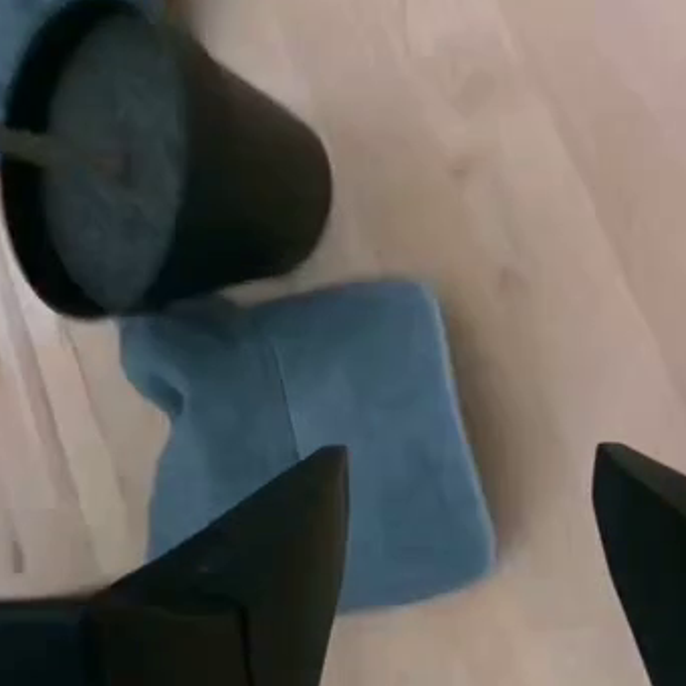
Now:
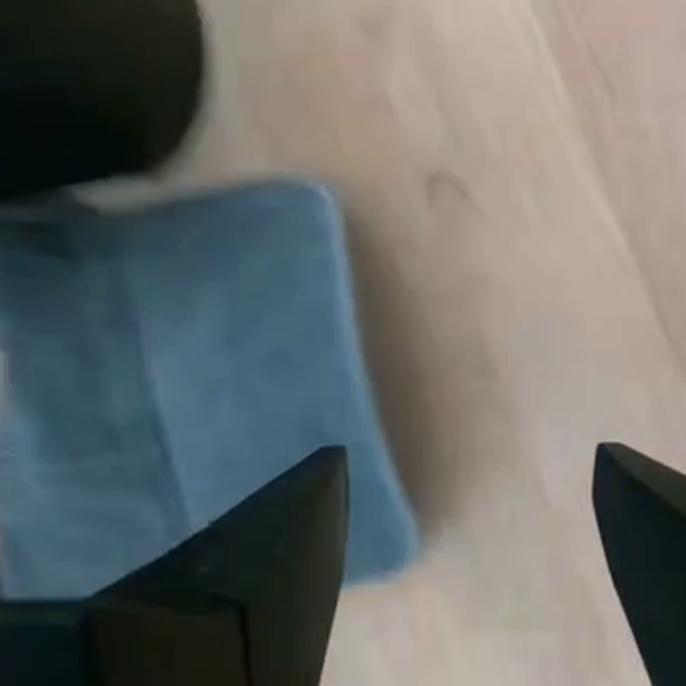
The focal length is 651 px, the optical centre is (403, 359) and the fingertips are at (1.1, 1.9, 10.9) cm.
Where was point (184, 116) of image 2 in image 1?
[314, 237]
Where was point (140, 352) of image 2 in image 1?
[285, 403]
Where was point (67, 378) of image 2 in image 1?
[230, 423]
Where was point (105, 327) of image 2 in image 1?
[261, 384]
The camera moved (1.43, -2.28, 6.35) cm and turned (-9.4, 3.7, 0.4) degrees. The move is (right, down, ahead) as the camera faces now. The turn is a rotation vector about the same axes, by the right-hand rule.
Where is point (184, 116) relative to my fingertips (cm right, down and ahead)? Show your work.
Same point in image 1: (314, 237)
Lens distortion: small
With the camera's turn undone = (314, 237) rotated by (9.4, -3.7, -0.4) degrees = (264, 121)
Shift in x = 264 - 184 = 80 px
Pixels from centre = 264 - 403 = -139 px
Depth = (focal length × move right - pixels from centre × move ahead) / shift = (651 × 1.43 - (-139) × 6.35) / 80 = (930.93 - (-882.65)) / 80 = 1813.58 / 80 = 22.7 cm
Right of the camera = (x - centre x) × depth / focal length = (184 - 403) × 22.7 / 651 = -7.6 cm
Down from the camera = (y - centre y) × depth / focal length = (116 - 359) × 22.7 / 651 = -8.5 cm
From the fingertips = (right, down, depth) - fingertips = (-7.6, -8.5, 22.7) - (1.1, 1.9, 10.9) = (-8.7, -10.4, 11.8) cm
Between the fingers? no
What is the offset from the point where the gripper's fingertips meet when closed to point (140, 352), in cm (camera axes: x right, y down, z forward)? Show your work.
Same point in image 1: (285, 403)
Lens distortion: small
With the camera's turn undone = (285, 403) rotated by (9.4, -3.7, -0.4) degrees = (241, 297)
Shift in x = 241 - 140 = 101 px
Pixels from centre = 241 - 403 = -162 px
Depth = (focal length × move right - pixels from centre × move ahead) / shift = (651 × 1.43 - (-162) × 6.35) / 101 = (930.93 - (-1028.7)) / 101 = 1959.63 / 101 = 19.4 cm
Right of the camera = (x - centre x) × depth / focal length = (140 - 403) × 19.4 / 651 = -7.8 cm
Down from the camera = (y - centre y) × depth / focal length = (352 - 359) × 19.4 / 651 = -0.2 cm
From the fingertips = (right, down, depth) - fingertips = (-7.8, -0.2, 19.4) - (1.1, 1.9, 10.9) = (-8.9, -2.1, 8.5) cm
Between the fingers? no
